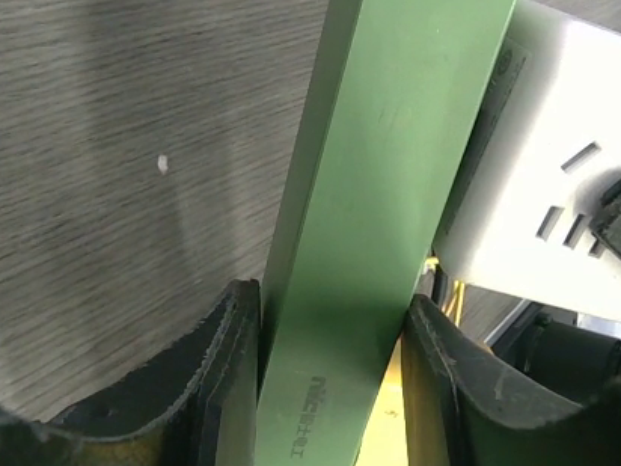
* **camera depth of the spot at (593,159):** 10.8 centimeters
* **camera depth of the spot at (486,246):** 11.8 centimeters
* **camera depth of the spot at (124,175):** 17.6 centimeters
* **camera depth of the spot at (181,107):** 18.6 centimeters
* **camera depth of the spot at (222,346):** 10.5 centimeters
